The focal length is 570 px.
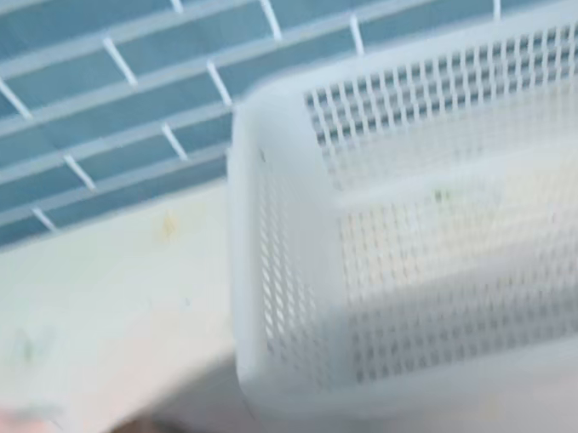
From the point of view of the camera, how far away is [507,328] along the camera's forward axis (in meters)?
0.402

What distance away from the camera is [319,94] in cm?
47.9

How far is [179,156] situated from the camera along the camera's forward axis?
24.22 inches

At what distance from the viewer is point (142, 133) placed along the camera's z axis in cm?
59.7

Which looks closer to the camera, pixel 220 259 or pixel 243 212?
pixel 243 212

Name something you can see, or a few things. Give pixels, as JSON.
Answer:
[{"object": "white perforated basket", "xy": [534, 360]}]

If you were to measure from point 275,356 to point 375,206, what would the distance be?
201 millimetres

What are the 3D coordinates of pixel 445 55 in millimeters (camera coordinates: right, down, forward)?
(121, -112, 454)

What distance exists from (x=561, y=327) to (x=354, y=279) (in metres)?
0.171

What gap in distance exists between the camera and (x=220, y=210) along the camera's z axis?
1.890ft

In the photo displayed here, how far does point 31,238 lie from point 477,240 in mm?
450

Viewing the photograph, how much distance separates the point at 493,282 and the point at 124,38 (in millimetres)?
340

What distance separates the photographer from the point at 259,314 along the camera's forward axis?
0.362m

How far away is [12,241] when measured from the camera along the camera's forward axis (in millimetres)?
673

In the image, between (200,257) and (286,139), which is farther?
(200,257)

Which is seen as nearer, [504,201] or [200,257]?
[504,201]

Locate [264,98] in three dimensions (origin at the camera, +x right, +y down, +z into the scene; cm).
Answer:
(-1.3, -7.9, 47.9)

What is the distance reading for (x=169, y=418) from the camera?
1.490 ft
